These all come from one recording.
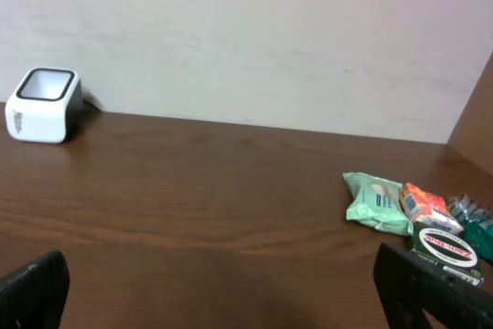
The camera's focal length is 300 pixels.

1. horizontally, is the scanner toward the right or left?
Left.
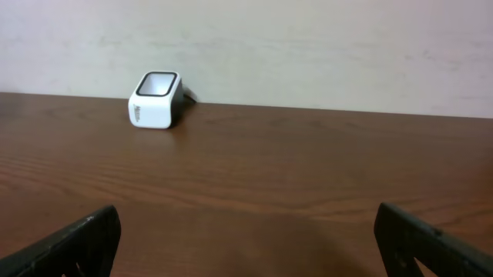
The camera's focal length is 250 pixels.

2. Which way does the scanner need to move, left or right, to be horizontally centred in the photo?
Right.
